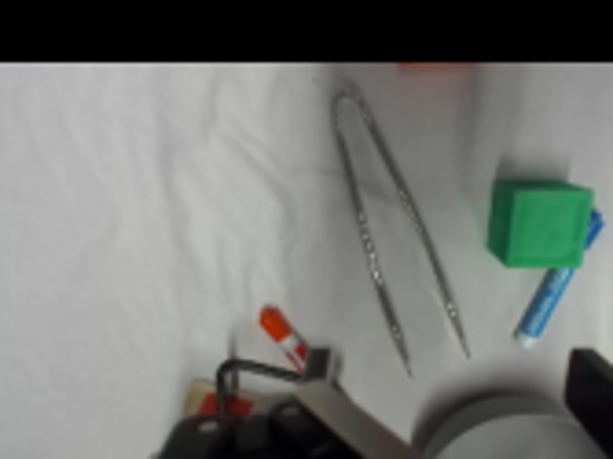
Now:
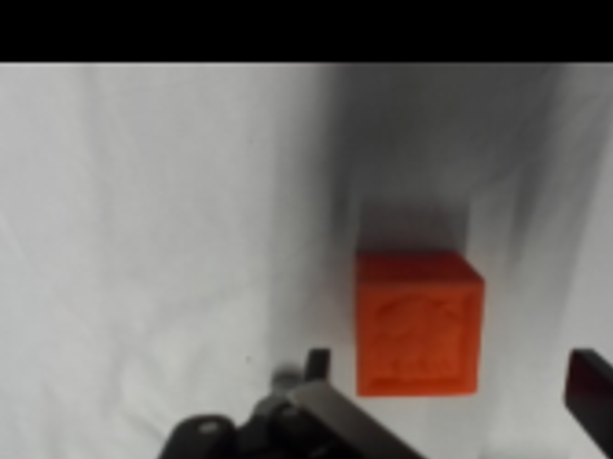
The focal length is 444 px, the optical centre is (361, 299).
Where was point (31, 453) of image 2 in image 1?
[147, 179]
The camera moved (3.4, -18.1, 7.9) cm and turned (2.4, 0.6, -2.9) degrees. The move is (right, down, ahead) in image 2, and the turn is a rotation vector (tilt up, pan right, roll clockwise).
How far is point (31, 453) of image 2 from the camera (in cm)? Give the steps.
Same point in image 1: (147, 179)
Lens distortion: small
Without the rotation = (147, 179) rotated by (-2.4, -0.6, 2.9) degrees = (149, 188)
Parallax in y = 188 - 453 = -265 px
Pixels from centre = 188 - 299 = -111 px
Depth = (focal length * move down - pixels from centre * move ahead) / parallax = (444 * (-18.1) - (-111) * 7.9) / (-265) = (-8036.4 - (-876.9)) / (-265) = -7159.5 / (-265) = 27.0 cm
